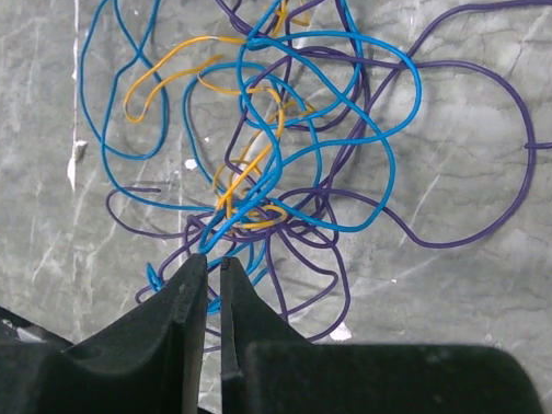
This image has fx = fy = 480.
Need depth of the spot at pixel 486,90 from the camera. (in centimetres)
17.5 cm
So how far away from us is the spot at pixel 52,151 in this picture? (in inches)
11.0 in
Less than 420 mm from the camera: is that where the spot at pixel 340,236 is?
Yes
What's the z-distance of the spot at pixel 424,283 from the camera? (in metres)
0.196 m
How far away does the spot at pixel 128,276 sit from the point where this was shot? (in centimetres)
26.7 cm
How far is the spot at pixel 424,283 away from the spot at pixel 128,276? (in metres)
0.161 m
